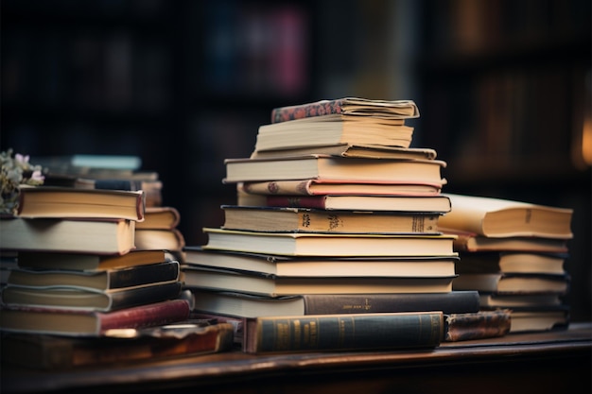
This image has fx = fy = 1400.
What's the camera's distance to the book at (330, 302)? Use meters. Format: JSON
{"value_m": 1.487}
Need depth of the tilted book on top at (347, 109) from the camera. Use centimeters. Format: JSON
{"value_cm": 152.5}
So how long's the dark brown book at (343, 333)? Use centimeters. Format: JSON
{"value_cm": 20.6}
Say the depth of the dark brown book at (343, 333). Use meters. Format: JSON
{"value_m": 1.460}
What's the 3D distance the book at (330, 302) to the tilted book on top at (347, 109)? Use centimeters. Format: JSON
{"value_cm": 21.3}
